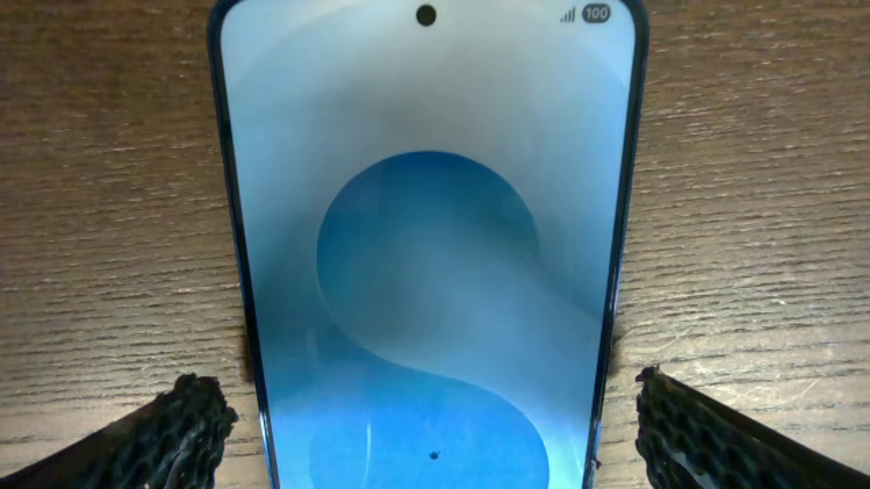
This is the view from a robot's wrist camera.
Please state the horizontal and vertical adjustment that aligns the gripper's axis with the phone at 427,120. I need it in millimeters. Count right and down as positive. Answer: [-1, -57]
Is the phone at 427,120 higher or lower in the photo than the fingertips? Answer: higher
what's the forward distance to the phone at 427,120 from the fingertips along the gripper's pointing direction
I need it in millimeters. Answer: 13
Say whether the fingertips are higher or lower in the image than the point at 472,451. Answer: higher
